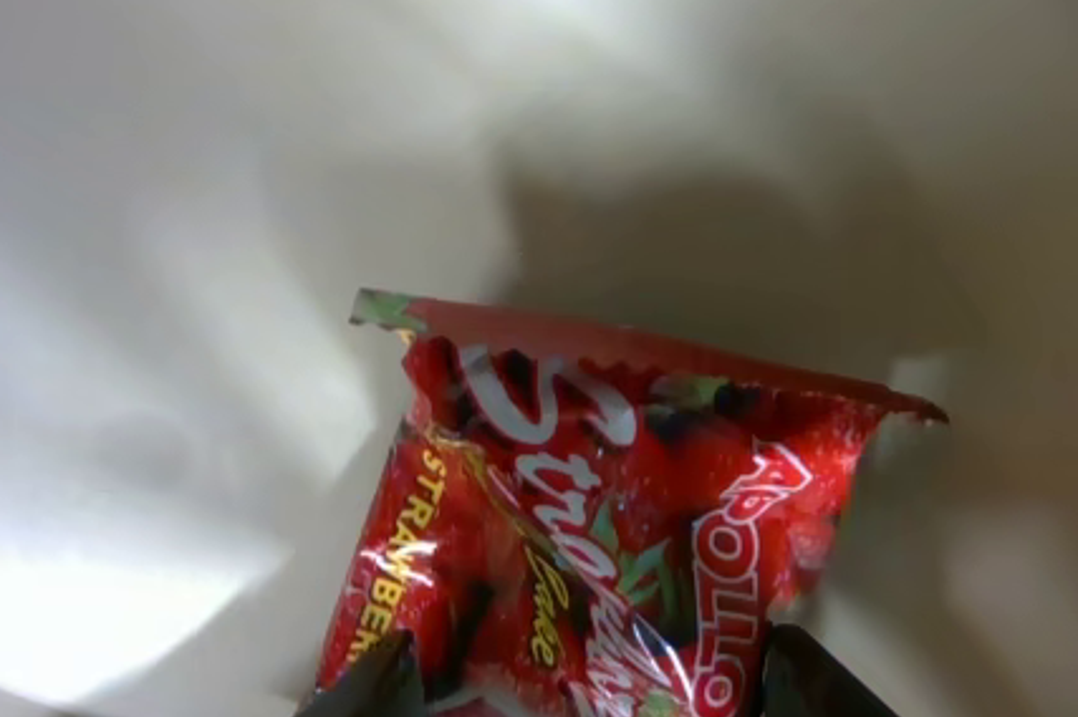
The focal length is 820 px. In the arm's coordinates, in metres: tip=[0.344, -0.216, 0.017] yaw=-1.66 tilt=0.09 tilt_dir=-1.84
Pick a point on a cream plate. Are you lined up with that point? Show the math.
Cream plate: at (92, 304)
Spot straight below the gripper: (592, 671)
Gap right in the image ≈ -0.055 m
Gap up in the image ≈ 0.039 m
Image right, in the arm's axes = (cos(yaw), sin(yaw)) = (cos(-1.66), sin(-1.66)) = (-0.089, -0.996)
Image up, in the arm's axes = (-sin(yaw), cos(yaw)) = (0.996, -0.089)
Move = gap right × image right + gap up × image up = -0.055 × (-0.089, -0.996) + 0.039 × (0.996, -0.089) = (0.044, 0.051) m
Goal = tip + move = (0.344, -0.216) + (0.044, 0.051) = (0.388, -0.165) m
Distance to move = √(0.044² + 0.051²) = 0.067 m
Lined up (within 0.02 m)? 0.067 ≥ 0.02, so no
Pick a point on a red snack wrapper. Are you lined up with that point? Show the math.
Red snack wrapper: at (599, 554)
Spot straight below the gripper: (592, 671)
Gap right in the image ≈ 0.000 m
Gap up in the image ≈ 0.023 m
Image right, in the arm's axes = (cos(yaw), sin(yaw)) = (cos(-1.66), sin(-1.66)) = (-0.089, -0.996)
Image up, in the arm's axes = (-sin(yaw), cos(yaw)) = (0.996, -0.089)
Move = gap right × image right + gap up × image up = 0.000 × (-0.089, -0.996) + 0.023 × (0.996, -0.089) = (0.023, -0.002) m
Goal = tip + move = (0.344, -0.216) + (0.023, -0.002) = (0.367, -0.218) m
Distance to move = √(0.023² + (-0.002)²) = 0.023 m
Lined up (within 0.02 m)? 0.023 ≥ 0.02, so no
